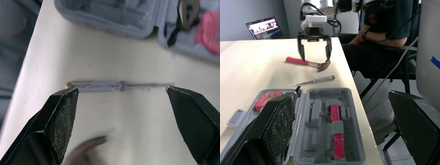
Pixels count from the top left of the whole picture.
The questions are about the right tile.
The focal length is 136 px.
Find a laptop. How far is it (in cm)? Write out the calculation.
Location: (263, 27)
Edge pixels: (250, 33), (279, 27)
Size in pixels = sqrt((279 - 250)**2 + (33 - 27)**2) = 30 px
True size ~ 19.2 cm
Distance from the camera = focal length * true size / size in pixels = 136 * 19.2 / 30 = 87.0 cm
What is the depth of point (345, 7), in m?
0.384
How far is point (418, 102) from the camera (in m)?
0.072
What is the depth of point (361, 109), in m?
0.318
